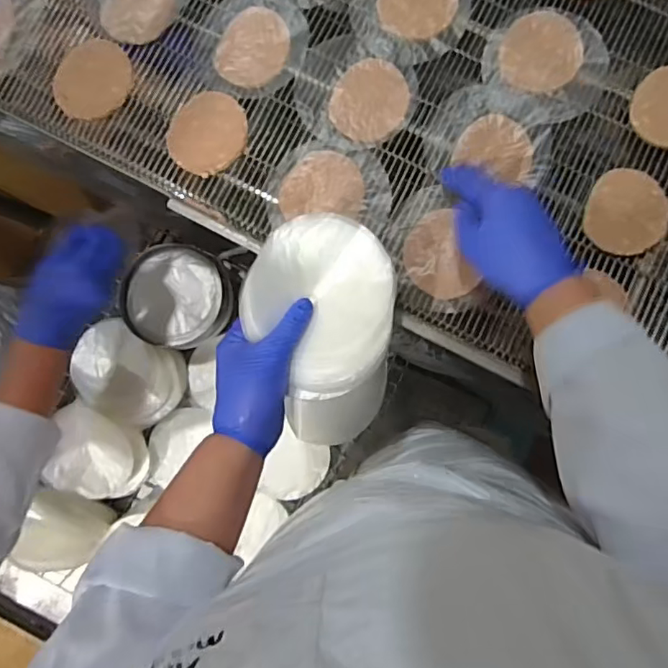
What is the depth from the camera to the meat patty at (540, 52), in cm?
56.7
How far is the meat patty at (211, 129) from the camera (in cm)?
57.2
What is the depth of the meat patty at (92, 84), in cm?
58.2
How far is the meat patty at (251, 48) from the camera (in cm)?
57.7
